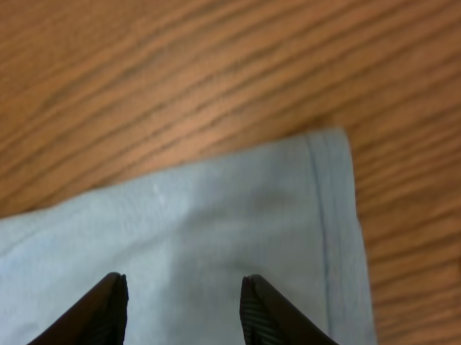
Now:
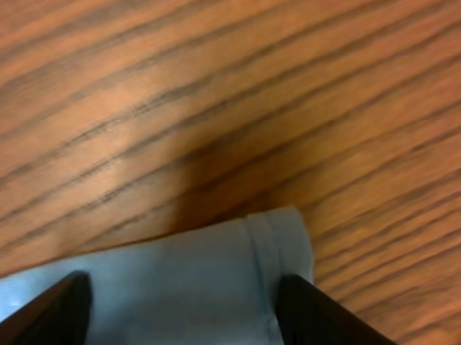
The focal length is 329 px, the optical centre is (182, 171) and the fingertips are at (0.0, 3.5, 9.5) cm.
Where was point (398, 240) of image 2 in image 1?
[418, 152]
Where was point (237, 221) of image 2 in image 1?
[301, 138]
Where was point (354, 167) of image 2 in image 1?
[385, 99]
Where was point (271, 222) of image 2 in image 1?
[325, 139]
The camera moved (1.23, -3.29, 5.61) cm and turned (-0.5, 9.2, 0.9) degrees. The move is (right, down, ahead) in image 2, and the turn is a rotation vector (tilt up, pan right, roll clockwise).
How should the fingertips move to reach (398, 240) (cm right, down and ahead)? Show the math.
In image 1: (418, 152)
Lens distortion: small
Without the rotation = (418, 152) rotated by (0.5, -9.2, -0.9) degrees = (345, 148)
Shift in y = 148 − 240 = -92 px
Pixels from centre = 148 − 171 = -23 px
Depth = (focal length × move down − pixels from centre × move ahead) ÷ shift = (329 × (-3.29) − (-23) × 5.61) ÷ (-92) = (-1082.41 − (-129.03)) ÷ (-92) = -953.38 ÷ (-92) = 10.4 cm
Right of the camera = (x − centre x) × depth ÷ focal length = (398 − 182) × 10.4 ÷ 329 = 6.8 cm
Down from the camera = (y − centre y) × depth ÷ focal length = (240 − 171) × 10.4 ÷ 329 = 2.2 cm
From the fingertips = (right, down, depth) − fingertips = (6.8, 2.2, 10.4) − (0.0, 3.5, 9.5) = (6.8, -1.3, 0.9) cm
Would closing now pinch that exact spot? no
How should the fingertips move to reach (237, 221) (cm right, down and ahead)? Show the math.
In image 1: (301, 138)
Lens distortion: small
Without the rotation = (301, 138) rotated by (0.5, -9.2, -0.9) degrees = (244, 135)
Shift in y = 135 − 221 = -86 px
Pixels from centre = 135 − 171 = -36 px
Depth = (focal length × move down − pixels from centre × move ahead) ÷ shift = (329 × (-3.29) − (-36) × 5.61) ÷ (-86) = (-1082.41 − (-201.96)) ÷ (-86) = -880.45 ÷ (-86) = 10.2 cm
Right of the camera = (x − centre x) × depth ÷ focal length = (237 − 182) × 10.2 ÷ 329 = 1.7 cm
Down from the camera = (y − centre y) × depth ÷ focal length = (221 − 171) × 10.2 ÷ 329 = 1.6 cm
From the fingertips = (right, down, depth) − fingertips = (1.7, 1.6, 10.2) − (0.0, 3.5, 9.5) = (1.7, -1.9, 0.7) cm
Would closing now pinch that exact spot? maybe
